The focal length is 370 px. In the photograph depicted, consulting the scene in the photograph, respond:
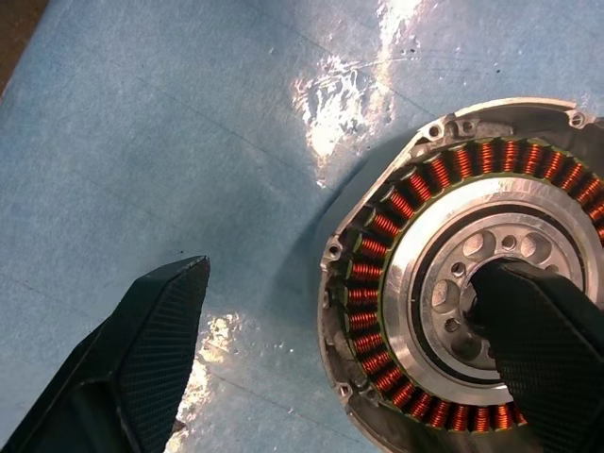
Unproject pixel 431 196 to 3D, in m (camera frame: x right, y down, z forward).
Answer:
(0.035, -0.007, 0.095)

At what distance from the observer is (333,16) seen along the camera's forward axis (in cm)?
11.4

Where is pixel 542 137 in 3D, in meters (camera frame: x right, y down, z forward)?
(0.071, -0.025, 0.107)

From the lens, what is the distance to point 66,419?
53mm

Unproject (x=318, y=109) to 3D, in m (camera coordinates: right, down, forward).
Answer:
(0.007, -0.037, 0.118)

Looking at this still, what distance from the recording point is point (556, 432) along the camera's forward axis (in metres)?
0.068

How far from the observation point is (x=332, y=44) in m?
0.115

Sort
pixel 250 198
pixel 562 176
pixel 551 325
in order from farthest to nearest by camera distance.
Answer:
pixel 250 198
pixel 562 176
pixel 551 325

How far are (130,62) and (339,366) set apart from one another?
4.25 inches

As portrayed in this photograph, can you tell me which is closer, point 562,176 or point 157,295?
point 157,295

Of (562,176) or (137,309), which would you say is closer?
(137,309)

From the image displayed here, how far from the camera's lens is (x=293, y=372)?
0.430 ft

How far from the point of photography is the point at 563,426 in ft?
0.218

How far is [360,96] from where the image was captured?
0.119 m

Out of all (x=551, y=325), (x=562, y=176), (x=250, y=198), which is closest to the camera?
(x=551, y=325)

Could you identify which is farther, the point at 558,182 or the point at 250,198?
the point at 250,198

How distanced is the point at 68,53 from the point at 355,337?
0.380ft

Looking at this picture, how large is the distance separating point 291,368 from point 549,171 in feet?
0.327

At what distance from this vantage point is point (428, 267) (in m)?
0.097

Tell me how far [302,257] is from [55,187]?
79 millimetres

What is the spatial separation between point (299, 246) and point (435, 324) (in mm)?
48

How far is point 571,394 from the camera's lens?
64 millimetres

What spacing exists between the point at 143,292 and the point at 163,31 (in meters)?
0.080
